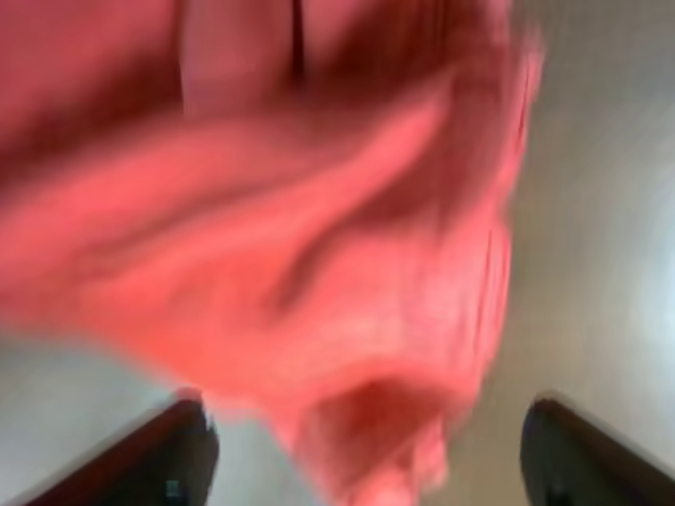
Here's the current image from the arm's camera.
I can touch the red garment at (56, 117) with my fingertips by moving 13 cm to the left, 5 cm up and 15 cm forward.
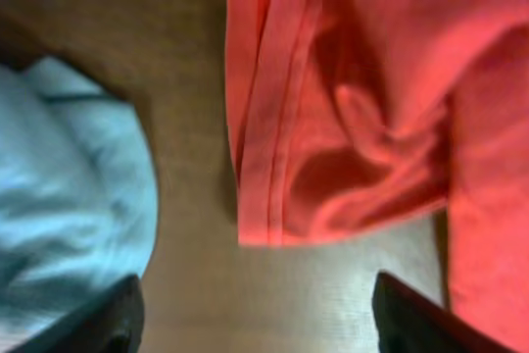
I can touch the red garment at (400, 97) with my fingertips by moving 5 cm to the right, 5 cm up and 4 cm forward.
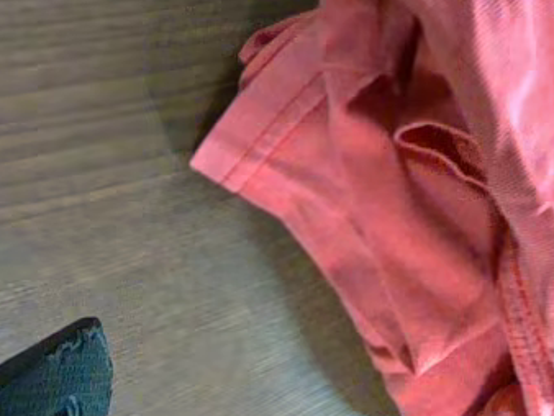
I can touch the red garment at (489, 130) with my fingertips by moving 3 cm to the right, 3 cm up and 3 cm forward.
